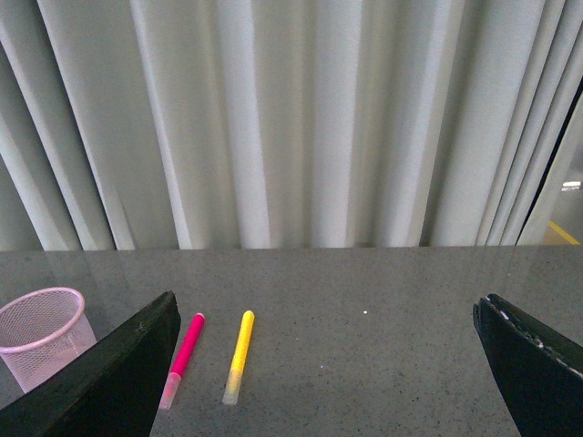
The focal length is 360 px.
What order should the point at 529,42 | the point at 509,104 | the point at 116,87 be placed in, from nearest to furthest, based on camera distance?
the point at 529,42 → the point at 509,104 → the point at 116,87

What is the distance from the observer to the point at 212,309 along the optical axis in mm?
522

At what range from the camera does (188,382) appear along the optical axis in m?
0.412

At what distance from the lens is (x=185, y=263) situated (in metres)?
0.624

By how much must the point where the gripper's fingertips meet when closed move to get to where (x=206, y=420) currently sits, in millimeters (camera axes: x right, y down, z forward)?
(-97, 182, 272)

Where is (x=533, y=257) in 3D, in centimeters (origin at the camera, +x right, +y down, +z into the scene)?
(41.2, 5.9, 61.5)

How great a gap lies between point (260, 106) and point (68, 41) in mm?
265

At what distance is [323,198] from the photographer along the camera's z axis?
631mm

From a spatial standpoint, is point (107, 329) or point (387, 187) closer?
point (107, 329)

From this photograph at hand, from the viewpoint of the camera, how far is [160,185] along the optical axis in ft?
2.145

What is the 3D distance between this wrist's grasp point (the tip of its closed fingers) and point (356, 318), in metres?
0.422

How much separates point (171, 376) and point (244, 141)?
0.349 metres

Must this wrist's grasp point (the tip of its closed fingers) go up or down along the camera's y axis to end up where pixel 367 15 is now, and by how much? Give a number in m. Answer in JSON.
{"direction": "up", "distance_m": 0.286}

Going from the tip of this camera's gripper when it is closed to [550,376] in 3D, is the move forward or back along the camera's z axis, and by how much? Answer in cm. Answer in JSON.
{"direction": "back", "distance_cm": 2.8}

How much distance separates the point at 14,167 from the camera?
56.5 centimetres

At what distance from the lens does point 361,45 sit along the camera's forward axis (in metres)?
0.475

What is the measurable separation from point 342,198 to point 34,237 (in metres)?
0.583

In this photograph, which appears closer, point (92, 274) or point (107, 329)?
point (107, 329)

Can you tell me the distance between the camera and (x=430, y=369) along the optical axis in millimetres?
422

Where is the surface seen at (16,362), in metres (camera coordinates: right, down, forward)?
(-0.254, 0.129, 0.332)

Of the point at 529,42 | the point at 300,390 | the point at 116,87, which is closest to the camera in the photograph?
the point at 300,390

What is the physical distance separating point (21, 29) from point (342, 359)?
58.9cm

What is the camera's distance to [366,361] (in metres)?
0.434

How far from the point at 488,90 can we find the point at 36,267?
0.776m

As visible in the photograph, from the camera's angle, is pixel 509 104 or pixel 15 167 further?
pixel 15 167

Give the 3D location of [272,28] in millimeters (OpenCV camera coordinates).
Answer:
(-27, -268, 496)

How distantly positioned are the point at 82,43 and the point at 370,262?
0.537 metres
